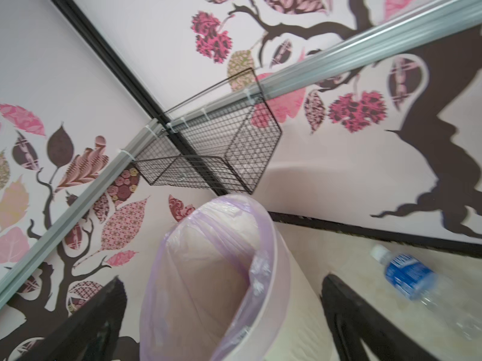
1. would 400 mm of forward travel leave the gripper short of the blue-labelled bottle near (x=405, y=275)
Reply YES or NO.
NO
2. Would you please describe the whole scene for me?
A white bin with a pale liner stands on a light floor, and a clear plastic bottle lies nearby. Behind them is a pale surface decorated with branches, leaves and flowers, along with a dark wire basket and metal rails. Dark, blurry gripper parts show at the bottom edge.
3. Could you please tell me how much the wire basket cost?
I'm sorry, but the photo doesn't show what the wire basket cost.
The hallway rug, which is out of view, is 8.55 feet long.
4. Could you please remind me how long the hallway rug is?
It is 8.55 feet long.
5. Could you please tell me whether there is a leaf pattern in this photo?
Yes, there is.
